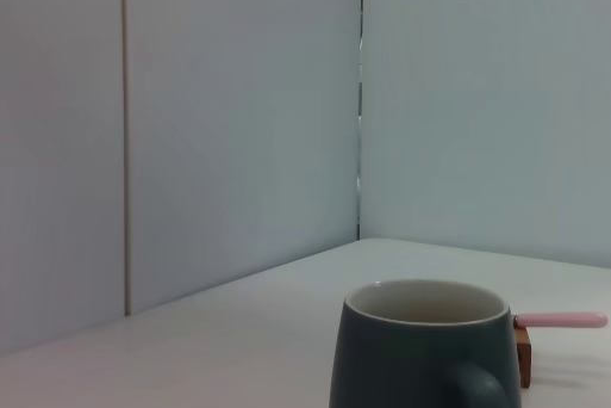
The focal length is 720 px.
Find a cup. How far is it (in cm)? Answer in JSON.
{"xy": [424, 362], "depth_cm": 29.4}
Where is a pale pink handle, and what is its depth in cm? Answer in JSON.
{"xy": [530, 320], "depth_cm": 50.4}
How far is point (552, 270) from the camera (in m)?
0.804
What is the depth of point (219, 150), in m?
0.703
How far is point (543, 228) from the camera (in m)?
0.860
